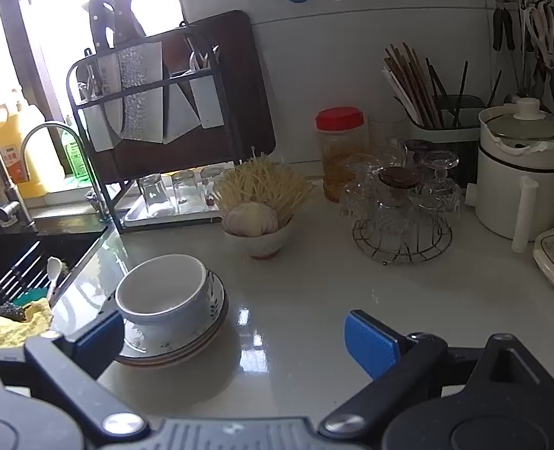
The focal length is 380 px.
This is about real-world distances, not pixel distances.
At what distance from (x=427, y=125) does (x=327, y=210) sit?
252 mm

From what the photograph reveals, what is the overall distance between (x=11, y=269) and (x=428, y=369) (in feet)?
3.073

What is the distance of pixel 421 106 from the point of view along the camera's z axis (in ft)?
2.060

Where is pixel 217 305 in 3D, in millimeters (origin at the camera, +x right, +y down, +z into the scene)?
(-76, 105, 478)

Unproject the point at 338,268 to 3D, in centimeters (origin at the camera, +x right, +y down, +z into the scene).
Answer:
(9.4, 6.6, 56.9)

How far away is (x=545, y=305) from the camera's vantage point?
0.418m

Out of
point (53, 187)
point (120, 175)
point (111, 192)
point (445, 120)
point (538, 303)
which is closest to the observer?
point (538, 303)

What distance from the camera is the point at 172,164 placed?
2.410ft

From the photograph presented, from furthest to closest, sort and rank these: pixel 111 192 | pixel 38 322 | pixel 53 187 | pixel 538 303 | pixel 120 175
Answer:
pixel 53 187 → pixel 111 192 → pixel 120 175 → pixel 38 322 → pixel 538 303

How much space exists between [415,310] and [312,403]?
0.188 m

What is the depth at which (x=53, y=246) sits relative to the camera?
0.842m

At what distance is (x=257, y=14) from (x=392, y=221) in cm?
47.3

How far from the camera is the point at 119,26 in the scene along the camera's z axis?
540mm

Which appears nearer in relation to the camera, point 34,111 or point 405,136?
point 405,136

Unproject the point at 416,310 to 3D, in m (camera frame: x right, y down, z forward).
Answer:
(0.187, 0.112, 0.469)

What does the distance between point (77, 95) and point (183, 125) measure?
220mm

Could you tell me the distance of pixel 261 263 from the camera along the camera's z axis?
613 mm

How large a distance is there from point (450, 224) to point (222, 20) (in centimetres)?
56.1

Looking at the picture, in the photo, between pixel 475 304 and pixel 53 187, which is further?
pixel 53 187

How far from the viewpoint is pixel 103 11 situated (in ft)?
1.726

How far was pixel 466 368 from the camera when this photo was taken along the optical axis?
0.084m

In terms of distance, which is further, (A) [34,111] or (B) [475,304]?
(A) [34,111]

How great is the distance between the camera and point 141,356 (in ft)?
1.308
